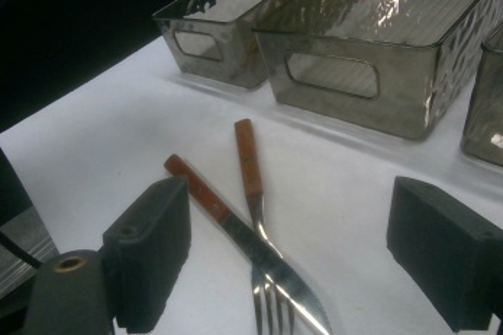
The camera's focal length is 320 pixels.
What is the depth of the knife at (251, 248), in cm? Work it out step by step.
Physical size: about 1.5 cm
Endpoints: (245, 255), (262, 239)
Size in the image = sqrt((262 - 245)^2 + (255 - 239)^2) = 23 px
Depth = focal length * physical size / size in the image = 320 * 1.5 / 23 = 20.9 cm
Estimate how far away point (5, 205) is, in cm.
112.3
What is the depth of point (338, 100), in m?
0.256
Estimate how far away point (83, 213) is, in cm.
28.7
